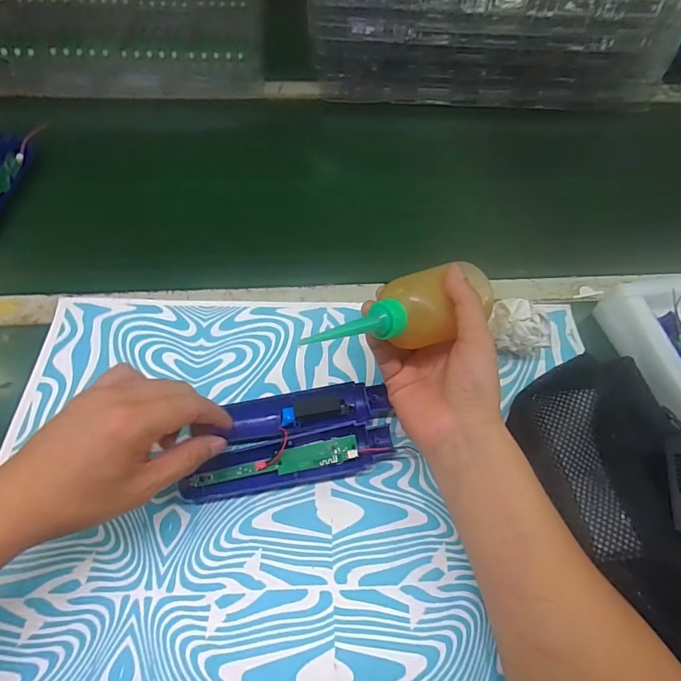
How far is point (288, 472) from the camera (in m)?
0.36
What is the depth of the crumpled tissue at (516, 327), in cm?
45.1
